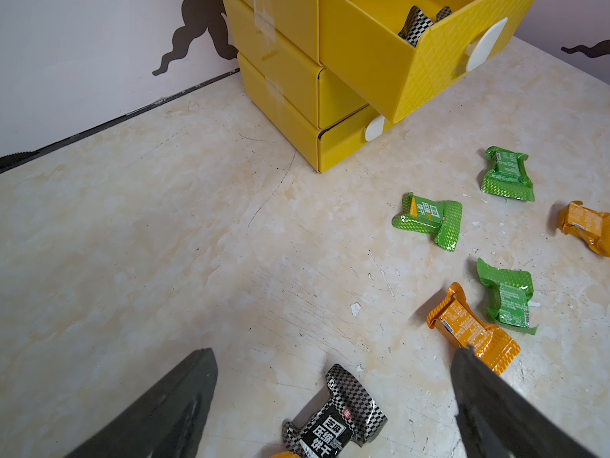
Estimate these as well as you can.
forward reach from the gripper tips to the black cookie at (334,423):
6.0cm.
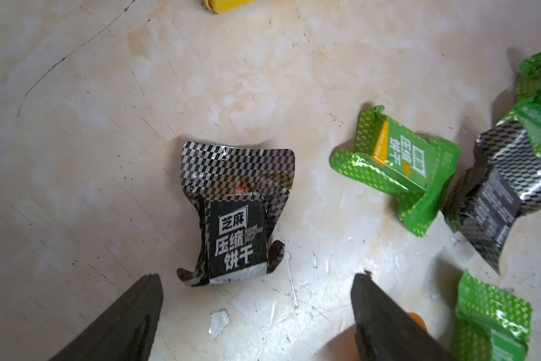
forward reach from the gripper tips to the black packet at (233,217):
3.3cm.
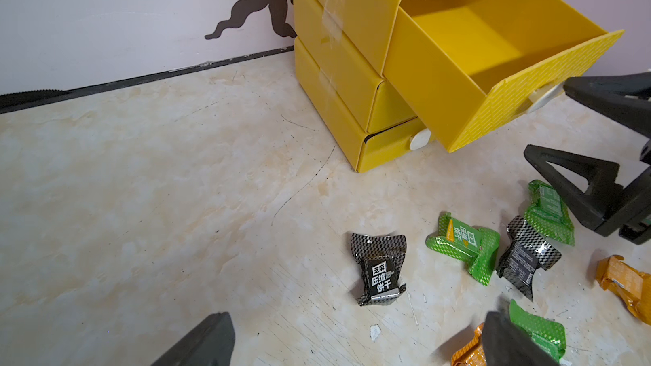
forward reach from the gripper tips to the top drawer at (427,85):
15.2cm.
